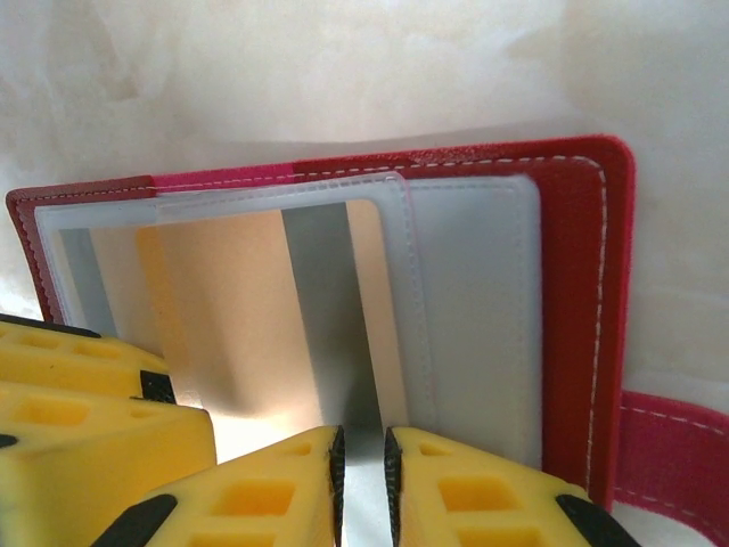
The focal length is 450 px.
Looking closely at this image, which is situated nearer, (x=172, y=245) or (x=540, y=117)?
(x=540, y=117)

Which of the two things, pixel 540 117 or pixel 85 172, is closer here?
pixel 540 117

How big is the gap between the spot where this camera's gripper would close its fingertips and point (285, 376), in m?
0.02

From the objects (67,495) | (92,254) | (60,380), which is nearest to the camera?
(67,495)

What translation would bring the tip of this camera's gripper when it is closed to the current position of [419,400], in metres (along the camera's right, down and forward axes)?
(0.010, -0.012, -0.007)

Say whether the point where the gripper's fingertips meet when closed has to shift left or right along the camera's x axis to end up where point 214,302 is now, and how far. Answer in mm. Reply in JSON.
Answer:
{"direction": "left", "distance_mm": 34}

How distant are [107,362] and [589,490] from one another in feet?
0.34

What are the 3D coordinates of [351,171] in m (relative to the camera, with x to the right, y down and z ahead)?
(-0.002, -0.020, 0.083)

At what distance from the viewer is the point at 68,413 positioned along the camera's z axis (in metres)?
0.08

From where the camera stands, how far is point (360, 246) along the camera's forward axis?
0.08m

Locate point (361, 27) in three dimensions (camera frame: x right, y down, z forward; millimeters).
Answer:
(-1, -43, 77)

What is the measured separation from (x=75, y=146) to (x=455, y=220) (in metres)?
0.11

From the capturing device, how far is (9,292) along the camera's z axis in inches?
6.63

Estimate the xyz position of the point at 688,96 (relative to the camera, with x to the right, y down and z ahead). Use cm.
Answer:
(4.3, -2.4, 5.9)

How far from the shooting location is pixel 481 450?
0.08 metres

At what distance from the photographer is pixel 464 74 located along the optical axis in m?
0.07

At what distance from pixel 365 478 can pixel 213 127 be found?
84 millimetres

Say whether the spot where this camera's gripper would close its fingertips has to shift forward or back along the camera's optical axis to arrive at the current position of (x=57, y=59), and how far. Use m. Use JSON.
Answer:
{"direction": "forward", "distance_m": 0.023}

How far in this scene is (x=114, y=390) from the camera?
0.10 meters

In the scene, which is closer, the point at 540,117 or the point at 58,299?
the point at 540,117

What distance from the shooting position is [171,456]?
0.264 feet

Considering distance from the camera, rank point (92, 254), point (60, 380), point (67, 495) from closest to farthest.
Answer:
point (67, 495)
point (60, 380)
point (92, 254)

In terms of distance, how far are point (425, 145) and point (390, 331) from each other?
0.03 m

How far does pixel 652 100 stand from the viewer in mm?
61

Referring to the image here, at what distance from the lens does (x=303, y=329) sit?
0.302 ft

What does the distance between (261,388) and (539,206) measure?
0.230 ft
